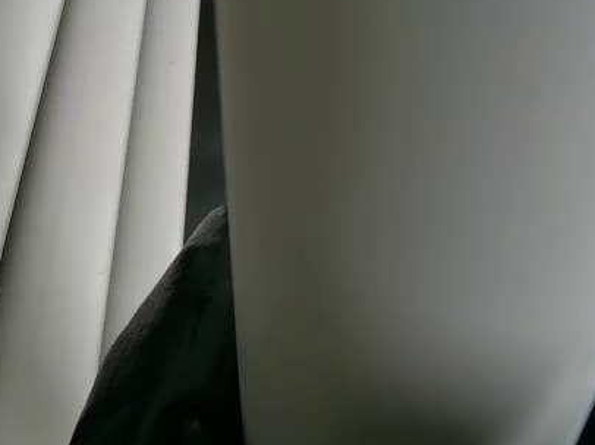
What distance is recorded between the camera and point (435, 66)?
0.159 feet

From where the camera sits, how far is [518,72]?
0.048 metres

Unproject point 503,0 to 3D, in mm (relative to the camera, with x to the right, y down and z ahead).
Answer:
(16, -18, 46)

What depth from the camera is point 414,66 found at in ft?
0.160

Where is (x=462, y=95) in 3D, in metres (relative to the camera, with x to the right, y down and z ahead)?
(0.014, -0.011, 0.049)

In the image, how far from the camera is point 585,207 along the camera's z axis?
0.177 ft

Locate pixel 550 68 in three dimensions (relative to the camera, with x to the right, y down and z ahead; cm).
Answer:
(2.1, -1.3, 4.8)

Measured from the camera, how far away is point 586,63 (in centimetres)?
4.8

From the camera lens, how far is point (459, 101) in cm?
4.9

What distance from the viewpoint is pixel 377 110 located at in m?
0.051

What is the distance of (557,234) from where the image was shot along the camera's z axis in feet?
0.178

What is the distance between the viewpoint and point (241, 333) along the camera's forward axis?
0.189ft
